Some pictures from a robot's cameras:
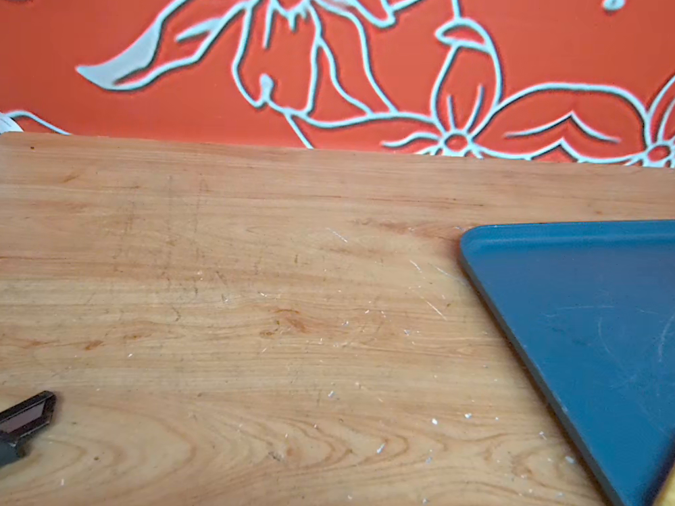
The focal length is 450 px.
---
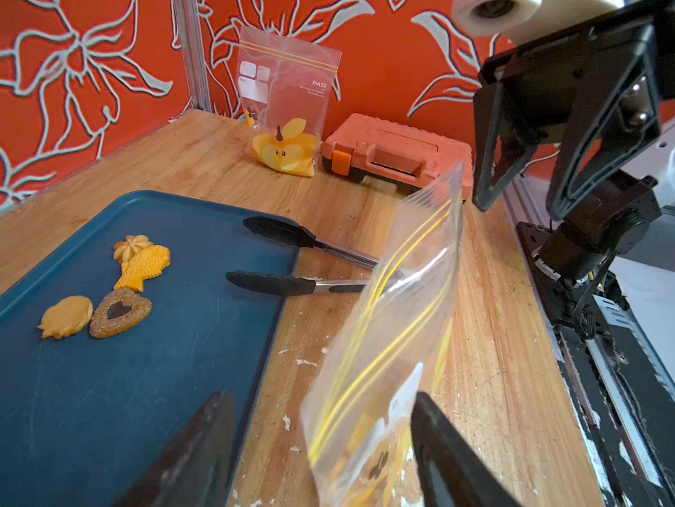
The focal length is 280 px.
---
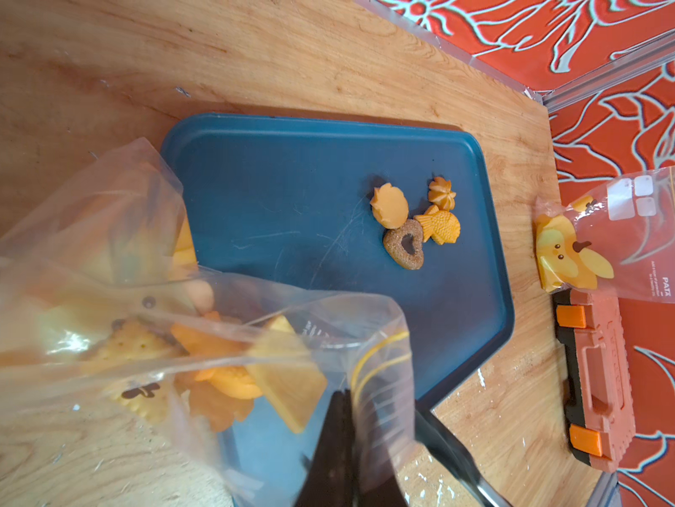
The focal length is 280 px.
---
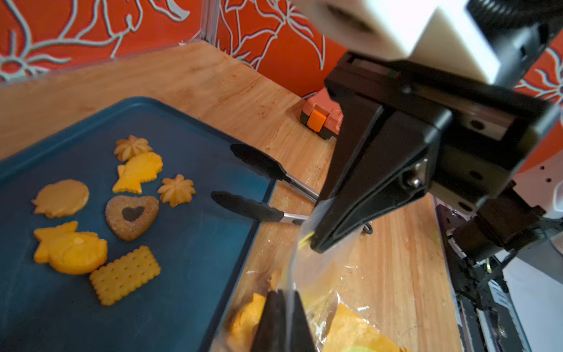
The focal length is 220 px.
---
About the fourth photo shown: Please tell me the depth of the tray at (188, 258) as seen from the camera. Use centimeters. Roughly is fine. 25cm
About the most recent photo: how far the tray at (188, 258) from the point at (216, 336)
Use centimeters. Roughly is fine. 8cm
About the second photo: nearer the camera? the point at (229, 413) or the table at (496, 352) the point at (229, 413)
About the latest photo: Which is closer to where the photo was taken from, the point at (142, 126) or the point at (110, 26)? the point at (142, 126)
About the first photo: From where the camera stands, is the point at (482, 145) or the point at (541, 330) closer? the point at (541, 330)
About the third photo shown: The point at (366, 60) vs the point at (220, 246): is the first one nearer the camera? nope
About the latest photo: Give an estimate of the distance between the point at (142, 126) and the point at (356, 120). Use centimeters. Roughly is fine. 35cm
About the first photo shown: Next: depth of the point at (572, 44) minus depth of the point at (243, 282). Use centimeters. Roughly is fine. 19cm
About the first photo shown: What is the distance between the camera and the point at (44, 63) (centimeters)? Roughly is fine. 44cm
